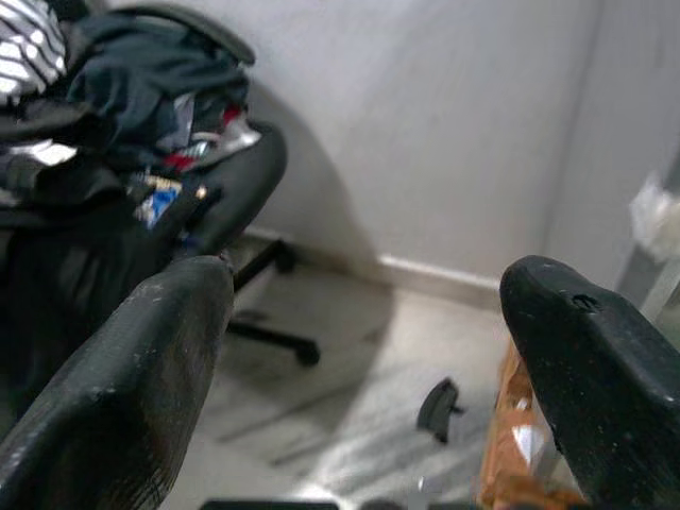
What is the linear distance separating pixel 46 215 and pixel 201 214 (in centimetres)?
19.1

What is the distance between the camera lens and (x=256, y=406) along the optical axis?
0.90 m

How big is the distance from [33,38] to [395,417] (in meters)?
0.86

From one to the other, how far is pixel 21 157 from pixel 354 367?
69.1 centimetres

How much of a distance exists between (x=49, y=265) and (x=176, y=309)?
1.786 ft

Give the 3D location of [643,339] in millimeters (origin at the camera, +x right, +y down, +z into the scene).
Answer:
(45, 13, 64)

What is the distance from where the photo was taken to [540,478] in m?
0.53

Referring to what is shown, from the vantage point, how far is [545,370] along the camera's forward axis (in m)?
0.08

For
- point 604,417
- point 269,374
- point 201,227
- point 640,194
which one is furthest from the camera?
point 269,374

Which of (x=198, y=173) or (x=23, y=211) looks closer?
(x=23, y=211)

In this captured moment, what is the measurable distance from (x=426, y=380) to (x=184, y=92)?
0.70 metres

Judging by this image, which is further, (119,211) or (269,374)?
(269,374)

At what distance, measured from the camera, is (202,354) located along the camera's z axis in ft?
0.26

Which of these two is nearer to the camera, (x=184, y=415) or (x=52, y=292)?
(x=184, y=415)

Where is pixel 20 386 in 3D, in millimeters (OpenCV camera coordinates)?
(-384, 158, 512)

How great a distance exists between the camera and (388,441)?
82.6 cm

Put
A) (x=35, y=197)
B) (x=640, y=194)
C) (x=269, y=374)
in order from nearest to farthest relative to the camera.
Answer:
(x=640, y=194) < (x=35, y=197) < (x=269, y=374)

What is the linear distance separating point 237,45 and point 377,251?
52.2cm

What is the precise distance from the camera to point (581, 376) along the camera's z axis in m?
0.07

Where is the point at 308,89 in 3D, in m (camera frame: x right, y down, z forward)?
(-0.065, -0.313, 0.821)

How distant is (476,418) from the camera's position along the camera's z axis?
0.83 m

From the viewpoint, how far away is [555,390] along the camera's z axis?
7.8 cm

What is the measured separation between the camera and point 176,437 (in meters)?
0.07
